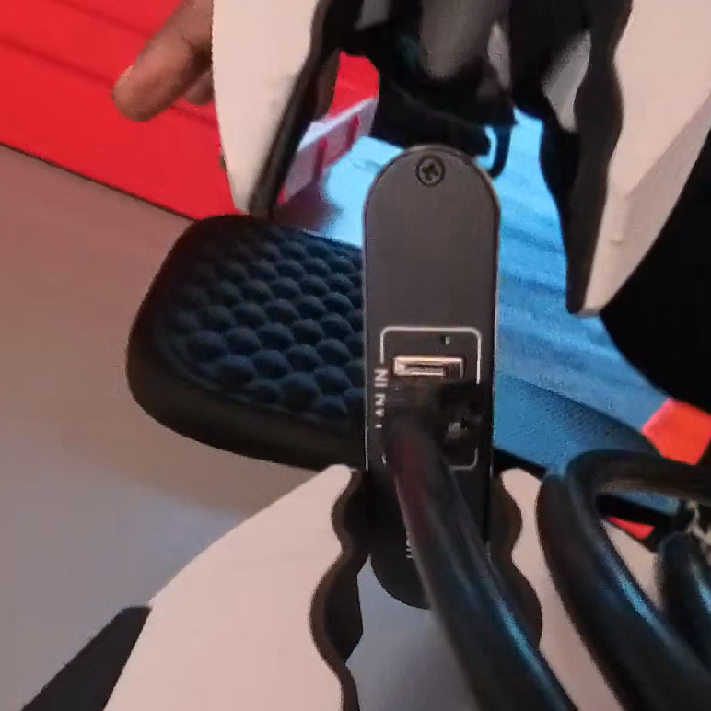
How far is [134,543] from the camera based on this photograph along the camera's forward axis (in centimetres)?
21.6

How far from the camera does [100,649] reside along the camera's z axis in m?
0.085

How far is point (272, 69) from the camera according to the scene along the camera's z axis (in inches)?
5.33

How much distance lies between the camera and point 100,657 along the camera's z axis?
0.274 ft

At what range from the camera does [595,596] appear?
0.237 ft

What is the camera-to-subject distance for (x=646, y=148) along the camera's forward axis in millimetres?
137

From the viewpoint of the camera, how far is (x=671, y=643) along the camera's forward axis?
65 mm

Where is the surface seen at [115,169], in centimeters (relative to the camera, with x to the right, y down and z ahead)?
(-11.9, -8.6, 42.7)

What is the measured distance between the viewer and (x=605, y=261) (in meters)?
0.135

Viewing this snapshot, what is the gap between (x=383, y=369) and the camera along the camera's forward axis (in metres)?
0.127
